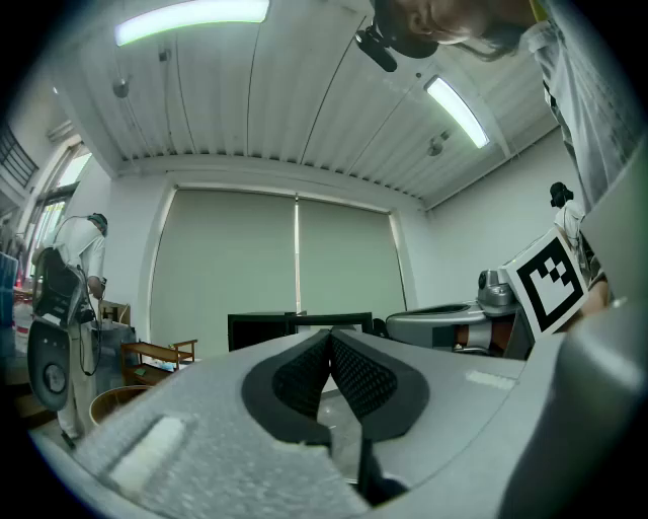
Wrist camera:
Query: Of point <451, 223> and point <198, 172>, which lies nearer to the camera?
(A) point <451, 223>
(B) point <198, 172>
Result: B
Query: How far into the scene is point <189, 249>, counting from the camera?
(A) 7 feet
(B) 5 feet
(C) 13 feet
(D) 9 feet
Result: B
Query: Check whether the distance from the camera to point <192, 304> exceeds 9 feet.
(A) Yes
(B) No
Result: B
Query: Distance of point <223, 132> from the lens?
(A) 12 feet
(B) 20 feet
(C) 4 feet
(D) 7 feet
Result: C
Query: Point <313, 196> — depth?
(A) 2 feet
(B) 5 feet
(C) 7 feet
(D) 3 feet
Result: C
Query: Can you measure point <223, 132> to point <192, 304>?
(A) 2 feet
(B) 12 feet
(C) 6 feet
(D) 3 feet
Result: C
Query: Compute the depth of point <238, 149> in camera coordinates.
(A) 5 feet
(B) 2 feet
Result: A
